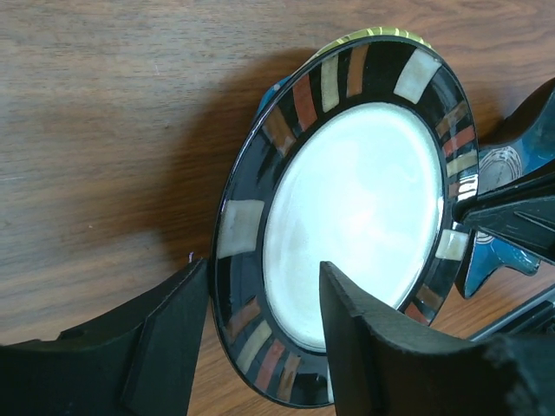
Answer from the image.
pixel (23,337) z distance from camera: 17.8 centimetres.
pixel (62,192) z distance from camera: 16.9 centimetres.
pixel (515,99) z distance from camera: 34.5 centimetres.
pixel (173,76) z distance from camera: 18.0 centimetres.
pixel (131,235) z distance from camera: 19.2 centimetres.
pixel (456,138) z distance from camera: 23.8 centimetres.
